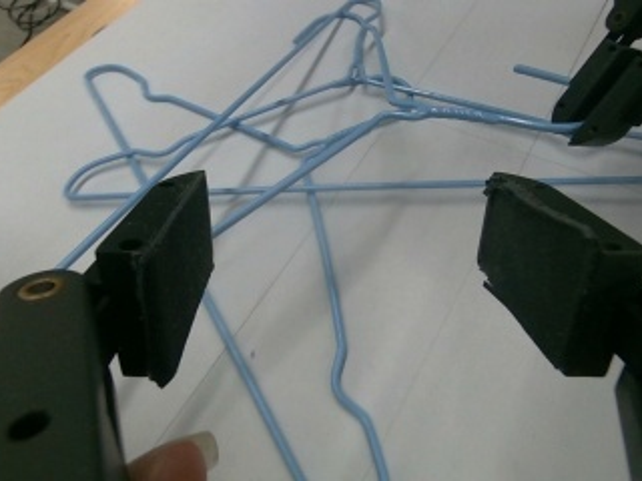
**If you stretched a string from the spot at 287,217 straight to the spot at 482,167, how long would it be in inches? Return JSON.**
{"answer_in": 5}

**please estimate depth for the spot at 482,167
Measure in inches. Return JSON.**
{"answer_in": 11}

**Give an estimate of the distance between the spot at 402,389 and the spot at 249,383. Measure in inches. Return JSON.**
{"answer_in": 3}

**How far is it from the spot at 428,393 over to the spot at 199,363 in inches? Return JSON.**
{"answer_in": 5}

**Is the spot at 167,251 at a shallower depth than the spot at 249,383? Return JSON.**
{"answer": true}

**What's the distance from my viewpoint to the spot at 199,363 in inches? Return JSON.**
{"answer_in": 9}

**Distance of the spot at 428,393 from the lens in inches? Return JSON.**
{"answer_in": 8}

